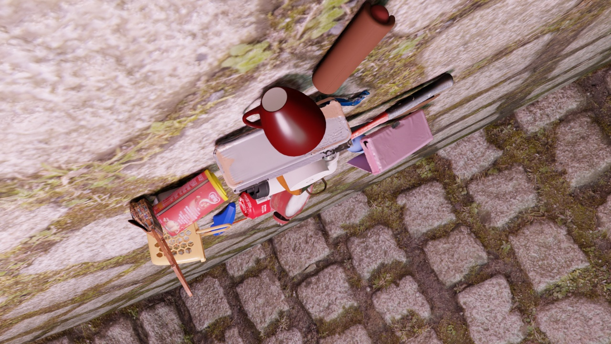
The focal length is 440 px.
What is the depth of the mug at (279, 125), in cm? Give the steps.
Edge pixels: (261, 97), (318, 144)
Real span across the view ~ 10.1 cm
Apparent span = sqrt((318 - 261)**2 + (144 - 97)**2) = 74 px
Depth = focal length * real span / apparent span = 440 * 10.1 / 74 = 60.1 cm
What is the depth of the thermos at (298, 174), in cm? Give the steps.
Edge pixels: (252, 197), (337, 164)
Real span across the view ~ 20.8 cm
Apparent span = sqrt((337 - 252)**2 + (197 - 164)**2) = 91 px
Depth = focal length * real span / apparent span = 440 * 20.8 / 91 = 100.6 cm
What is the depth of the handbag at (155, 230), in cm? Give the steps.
Edge pixels: (144, 197), (189, 295)
Real span across the view ~ 19.3 cm
Apparent span = sqrt((189 - 144)**2 + (295 - 197)**2) = 108 px
Depth = focal length * real span / apparent span = 440 * 19.3 / 108 = 78.6 cm
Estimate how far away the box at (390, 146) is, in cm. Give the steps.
Edge pixels: (348, 163), (428, 124)
Real span across the view ~ 21.9 cm
Apparent span = sqrt((428 - 348)**2 + (163 - 124)**2) = 89 px
Depth = focal length * real span / apparent span = 440 * 21.9 / 89 = 108.3 cm
